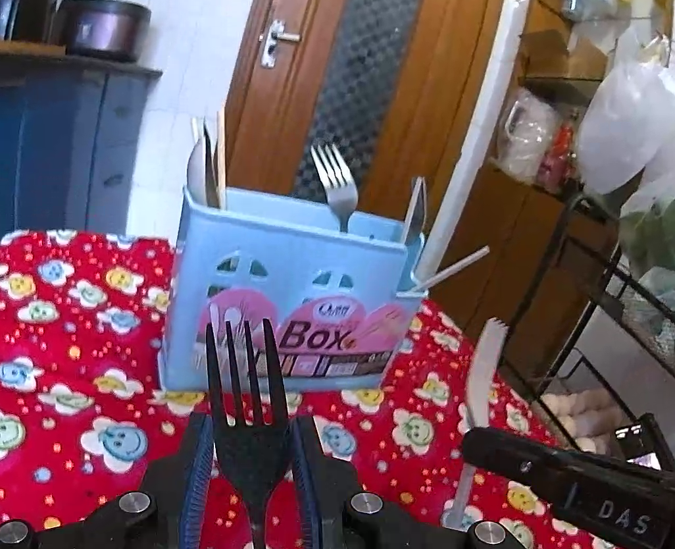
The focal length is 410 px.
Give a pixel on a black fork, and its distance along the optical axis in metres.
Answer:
[252,461], 0.107 metres

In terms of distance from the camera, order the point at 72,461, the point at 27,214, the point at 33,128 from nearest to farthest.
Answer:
the point at 72,461 → the point at 33,128 → the point at 27,214

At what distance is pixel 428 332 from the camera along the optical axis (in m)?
0.497

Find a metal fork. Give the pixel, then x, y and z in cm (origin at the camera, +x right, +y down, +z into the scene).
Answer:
(334,179), at (-0.1, -7.4, 31.4)

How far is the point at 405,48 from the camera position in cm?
130.2

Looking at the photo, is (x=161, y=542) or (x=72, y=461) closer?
(x=161, y=542)

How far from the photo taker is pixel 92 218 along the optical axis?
106.1cm

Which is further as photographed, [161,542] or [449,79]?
[449,79]

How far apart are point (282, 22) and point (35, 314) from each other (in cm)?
129.3

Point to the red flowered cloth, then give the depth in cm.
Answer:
(14,396), 18.9 cm

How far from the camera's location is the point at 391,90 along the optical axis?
136.4cm

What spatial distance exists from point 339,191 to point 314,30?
1204 millimetres

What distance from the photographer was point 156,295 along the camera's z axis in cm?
37.0

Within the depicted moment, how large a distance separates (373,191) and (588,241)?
2.733 feet

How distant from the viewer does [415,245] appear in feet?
1.108

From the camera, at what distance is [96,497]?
0.161 metres

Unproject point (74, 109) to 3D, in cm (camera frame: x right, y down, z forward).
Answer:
(-58.2, -40.9, 74.8)

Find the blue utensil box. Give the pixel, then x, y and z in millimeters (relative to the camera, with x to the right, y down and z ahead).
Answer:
(290,291), at (-29, 10, 253)

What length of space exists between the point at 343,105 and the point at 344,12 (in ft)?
1.159

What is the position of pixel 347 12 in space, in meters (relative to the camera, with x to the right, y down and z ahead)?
(0.081, -0.917, 1.220)

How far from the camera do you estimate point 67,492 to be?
15.3 cm
